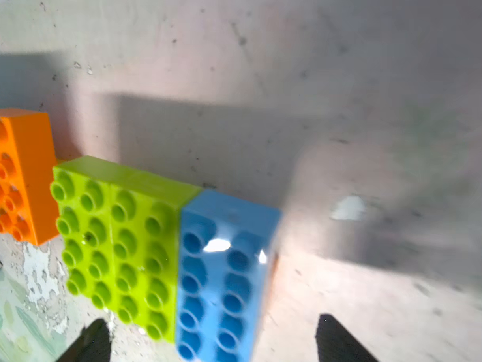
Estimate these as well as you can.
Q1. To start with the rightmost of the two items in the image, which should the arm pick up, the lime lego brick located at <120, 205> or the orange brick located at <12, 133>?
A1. The lime lego brick

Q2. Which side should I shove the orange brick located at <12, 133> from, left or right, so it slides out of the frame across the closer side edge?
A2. Right

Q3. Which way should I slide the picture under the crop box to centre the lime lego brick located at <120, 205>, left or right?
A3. Right

